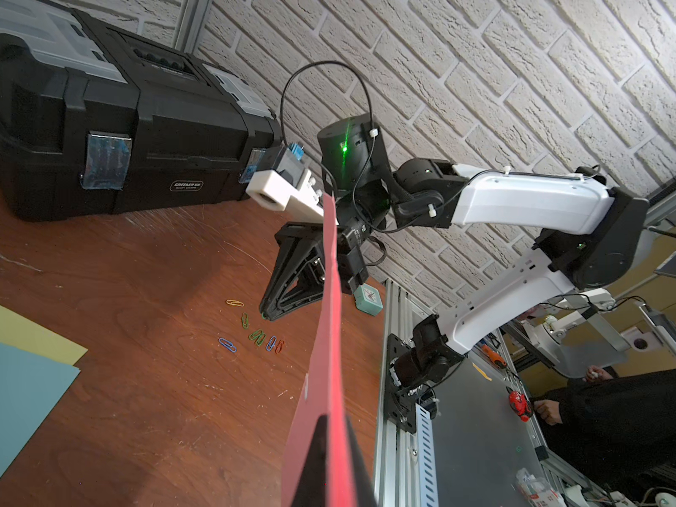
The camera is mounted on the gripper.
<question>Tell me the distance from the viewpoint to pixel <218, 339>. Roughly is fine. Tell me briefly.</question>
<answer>Estimated at 395 mm.</answer>
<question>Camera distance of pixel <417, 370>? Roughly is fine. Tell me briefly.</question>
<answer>Roughly 514 mm.</answer>
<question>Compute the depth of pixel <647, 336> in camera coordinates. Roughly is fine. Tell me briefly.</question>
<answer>Estimated at 643 mm.</answer>
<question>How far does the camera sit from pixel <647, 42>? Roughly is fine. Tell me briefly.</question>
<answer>Depth: 510 mm.</answer>
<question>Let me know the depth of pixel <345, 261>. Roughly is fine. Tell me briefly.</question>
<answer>About 313 mm from the camera.</answer>
